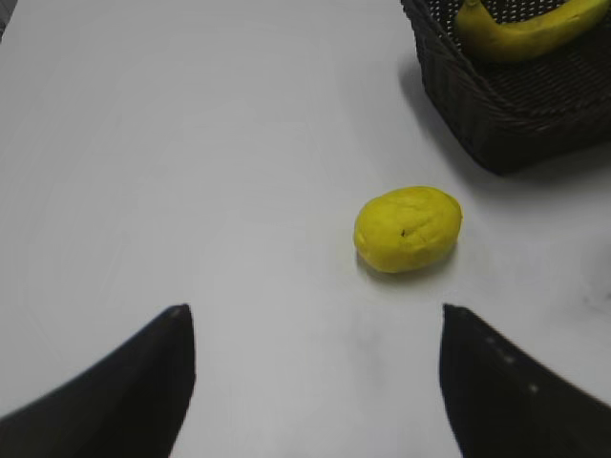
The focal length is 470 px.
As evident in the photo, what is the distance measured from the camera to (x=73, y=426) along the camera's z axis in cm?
6.9

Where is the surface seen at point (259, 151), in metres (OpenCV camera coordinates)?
(-0.047, -0.062, 0.451)

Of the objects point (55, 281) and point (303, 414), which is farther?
point (55, 281)

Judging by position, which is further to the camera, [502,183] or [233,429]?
[502,183]

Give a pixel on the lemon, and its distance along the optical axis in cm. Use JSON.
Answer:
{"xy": [408, 228], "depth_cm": 33.3}

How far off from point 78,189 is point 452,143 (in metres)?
0.35

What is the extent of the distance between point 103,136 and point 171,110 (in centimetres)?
7.1

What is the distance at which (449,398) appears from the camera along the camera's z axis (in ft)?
0.37

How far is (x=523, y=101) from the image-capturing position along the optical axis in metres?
0.44

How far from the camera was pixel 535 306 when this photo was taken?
1.165 ft

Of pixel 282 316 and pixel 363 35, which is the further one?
pixel 363 35

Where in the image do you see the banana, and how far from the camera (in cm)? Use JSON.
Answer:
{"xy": [525, 32], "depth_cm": 44.3}

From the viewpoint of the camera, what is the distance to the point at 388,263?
34.5cm

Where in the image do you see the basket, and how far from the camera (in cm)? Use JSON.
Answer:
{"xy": [506, 114], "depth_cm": 32.9}

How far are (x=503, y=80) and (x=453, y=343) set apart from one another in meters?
0.41

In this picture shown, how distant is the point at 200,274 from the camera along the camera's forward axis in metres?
0.38

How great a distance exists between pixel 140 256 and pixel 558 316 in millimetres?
332

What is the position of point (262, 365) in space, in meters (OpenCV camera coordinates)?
(-0.034, 0.110, 0.342)

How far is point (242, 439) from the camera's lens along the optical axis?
12.49 inches

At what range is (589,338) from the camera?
34.1 centimetres
